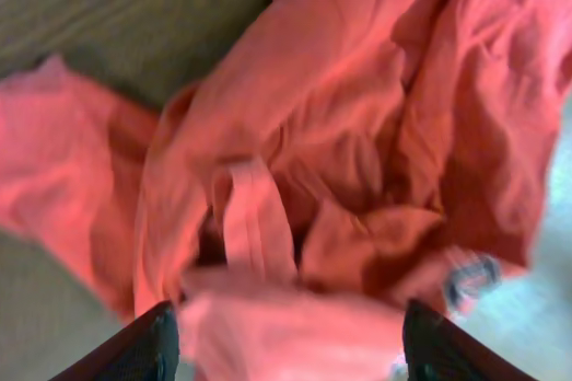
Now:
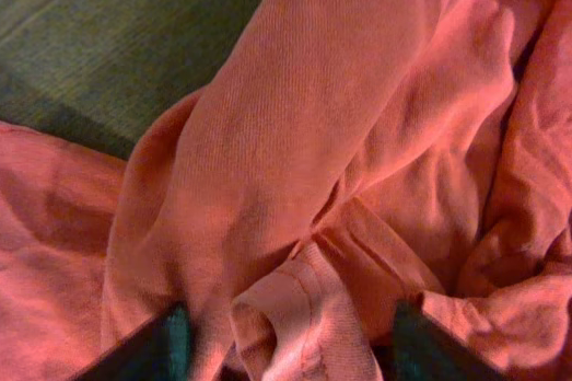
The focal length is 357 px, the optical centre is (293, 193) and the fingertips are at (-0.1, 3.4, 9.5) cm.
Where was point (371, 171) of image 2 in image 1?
[305, 133]
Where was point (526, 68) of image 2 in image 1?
[412, 86]
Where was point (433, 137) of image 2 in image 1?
[347, 122]
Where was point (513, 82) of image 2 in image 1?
[402, 94]
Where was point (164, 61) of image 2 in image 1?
[188, 61]
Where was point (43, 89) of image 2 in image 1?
[116, 69]
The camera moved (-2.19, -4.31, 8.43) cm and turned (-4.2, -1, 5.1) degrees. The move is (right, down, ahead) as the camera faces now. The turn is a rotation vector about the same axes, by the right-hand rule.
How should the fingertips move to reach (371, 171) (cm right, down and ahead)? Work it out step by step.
Same point in image 1: (305, 133)
Lens distortion: small
Without the rotation = (305, 133) rotated by (4.2, 1, -5.1) degrees = (305, 105)
Disparity in x = 305 - 371 = -66 px
Pixels from centre = 305 - 293 = 12 px
Depth = (focal length * move right - pixels from centre * move ahead) / disparity = (357 * (-2.19) - 12 * 8.43) / (-66) = (-781.83 - 101.16) / (-66) = -882.99 / (-66) = 13.4 cm
Right of the camera = (x - centre x) * depth / focal length = (371 - 293) * 13.4 / 357 = 2.9 cm
Down from the camera = (y - centre y) * depth / focal length = (171 - 193) * 13.4 / 357 = -0.8 cm
Offset = (right, down, depth) - fingertips = (2.9, -0.8, 13.4) - (-0.1, 3.4, 9.5) = (3.0, -4.2, 3.9) cm
Would closing now pinch that exact spot? no
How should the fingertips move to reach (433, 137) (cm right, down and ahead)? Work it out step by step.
Same point in image 1: (347, 122)
Lens distortion: small
Without the rotation = (347, 122) rotated by (4.2, 1, -5.1) degrees = (347, 89)
Disparity in x = 347 - 433 = -86 px
Pixels from centre = 347 - 293 = 54 px
Depth = (focal length * move right - pixels from centre * move ahead) / disparity = (357 * (-2.19) - 54 * 8.43) / (-86) = (-781.83 - 455.22) / (-86) = -1237.05 / (-86) = 14.4 cm
Right of the camera = (x - centre x) * depth / focal length = (433 - 293) * 14.4 / 357 = 5.6 cm
Down from the camera = (y - centre y) * depth / focal length = (137 - 193) * 14.4 / 357 = -2.3 cm
Offset = (right, down, depth) - fingertips = (5.6, -2.3, 14.4) - (-0.1, 3.4, 9.5) = (5.7, -5.7, 4.9) cm
Would closing now pinch that exact spot? no
